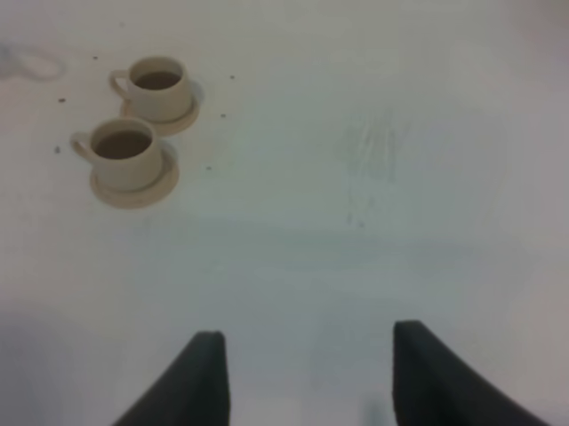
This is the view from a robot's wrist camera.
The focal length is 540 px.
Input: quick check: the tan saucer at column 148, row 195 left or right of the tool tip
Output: Left.
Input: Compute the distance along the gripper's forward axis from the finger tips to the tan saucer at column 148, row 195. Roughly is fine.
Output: 34 cm.
